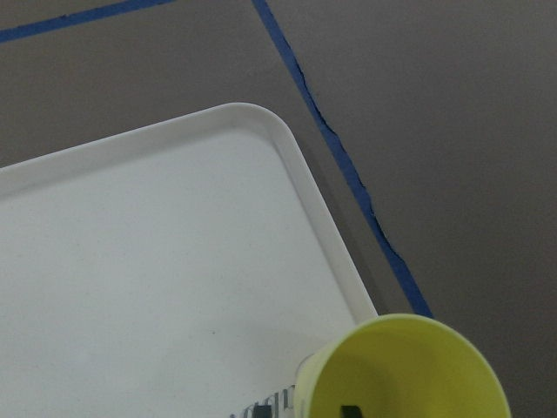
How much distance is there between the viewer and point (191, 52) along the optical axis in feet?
0.918

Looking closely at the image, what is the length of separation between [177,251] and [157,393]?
0.075 metres

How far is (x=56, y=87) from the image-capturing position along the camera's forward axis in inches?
10.17

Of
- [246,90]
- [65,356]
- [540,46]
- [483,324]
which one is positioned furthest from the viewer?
[540,46]

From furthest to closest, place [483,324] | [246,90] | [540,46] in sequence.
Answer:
[540,46] → [246,90] → [483,324]

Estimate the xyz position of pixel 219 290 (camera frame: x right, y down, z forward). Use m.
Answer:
(-0.033, 0.045, 0.229)

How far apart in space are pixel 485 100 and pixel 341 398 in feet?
0.764

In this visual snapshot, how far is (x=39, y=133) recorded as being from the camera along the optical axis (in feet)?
0.810

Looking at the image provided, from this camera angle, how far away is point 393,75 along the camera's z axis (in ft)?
0.971

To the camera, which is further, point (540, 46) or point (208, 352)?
point (540, 46)

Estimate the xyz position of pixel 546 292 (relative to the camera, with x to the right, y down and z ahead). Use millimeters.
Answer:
(170, 51, 256)

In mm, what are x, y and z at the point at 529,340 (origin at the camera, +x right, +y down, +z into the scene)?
(152, 78, 245)

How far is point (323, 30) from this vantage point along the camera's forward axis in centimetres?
30.1

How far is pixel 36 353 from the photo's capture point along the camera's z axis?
207mm

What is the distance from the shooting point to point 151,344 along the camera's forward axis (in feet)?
0.708

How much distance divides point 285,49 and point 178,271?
17.4 cm

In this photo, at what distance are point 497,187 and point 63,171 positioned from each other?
11.00 inches

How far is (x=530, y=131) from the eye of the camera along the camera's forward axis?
29.5 centimetres

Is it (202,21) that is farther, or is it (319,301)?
(202,21)

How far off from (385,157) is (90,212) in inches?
7.42

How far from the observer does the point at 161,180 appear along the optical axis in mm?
246

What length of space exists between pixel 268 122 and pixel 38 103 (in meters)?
0.145
